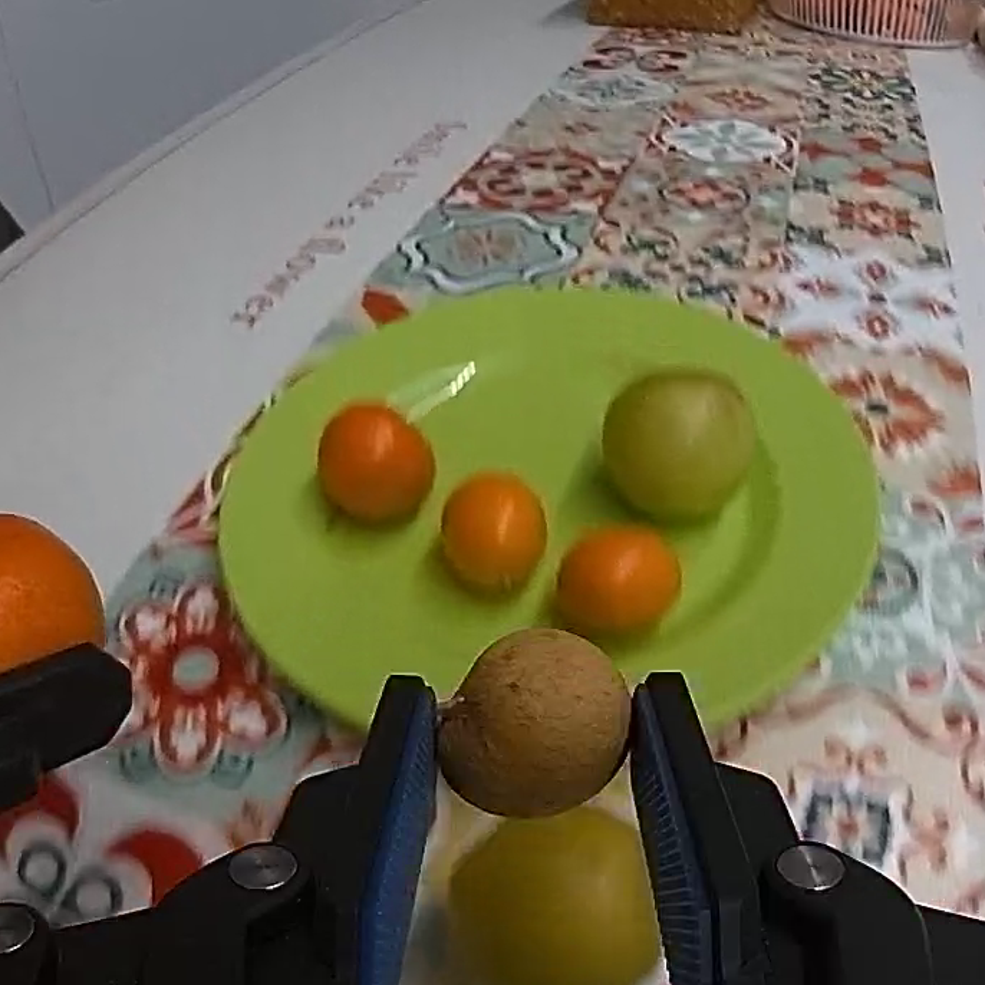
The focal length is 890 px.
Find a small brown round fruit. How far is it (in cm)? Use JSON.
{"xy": [536, 721], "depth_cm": 11.1}
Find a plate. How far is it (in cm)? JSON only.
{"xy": [780, 567], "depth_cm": 26.3}
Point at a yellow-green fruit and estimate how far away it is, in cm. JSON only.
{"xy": [553, 905], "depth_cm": 16.2}
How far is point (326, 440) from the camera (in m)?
0.285
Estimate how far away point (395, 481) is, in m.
0.281
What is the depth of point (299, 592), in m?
0.266
